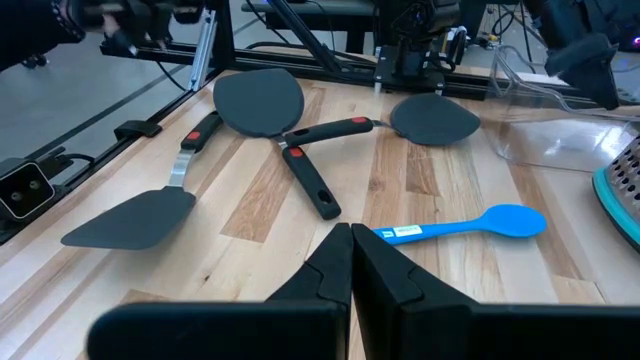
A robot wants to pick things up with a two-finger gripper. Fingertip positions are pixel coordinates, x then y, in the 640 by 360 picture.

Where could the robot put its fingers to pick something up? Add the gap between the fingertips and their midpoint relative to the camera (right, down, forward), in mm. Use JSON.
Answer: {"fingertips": [[459, 218], [472, 243]], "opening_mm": 34, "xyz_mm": [146, 49, 328]}

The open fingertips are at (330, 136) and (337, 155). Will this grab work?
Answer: Yes

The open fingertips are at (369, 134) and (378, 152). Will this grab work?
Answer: No

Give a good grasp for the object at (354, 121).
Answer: [[283, 181], [321, 170]]

